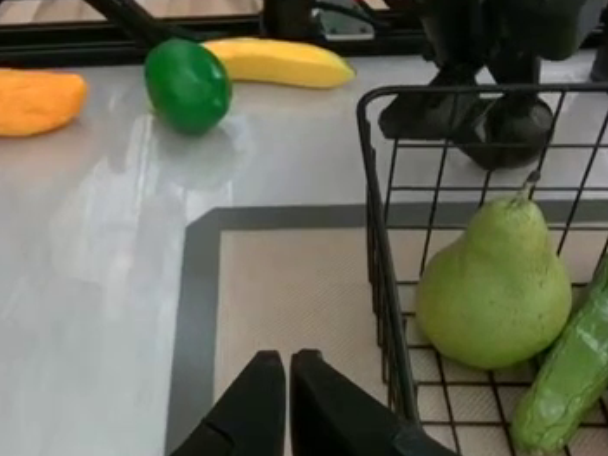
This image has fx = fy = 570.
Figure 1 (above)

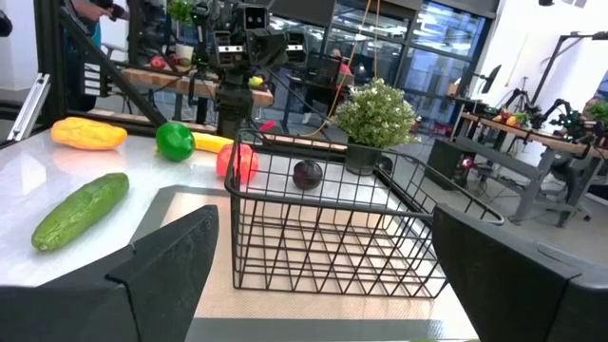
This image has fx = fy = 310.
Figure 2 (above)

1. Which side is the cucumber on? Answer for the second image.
Left
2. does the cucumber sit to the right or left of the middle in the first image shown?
Right
